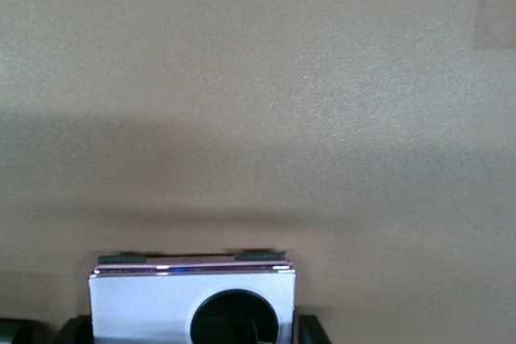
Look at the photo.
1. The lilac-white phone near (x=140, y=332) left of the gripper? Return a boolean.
True
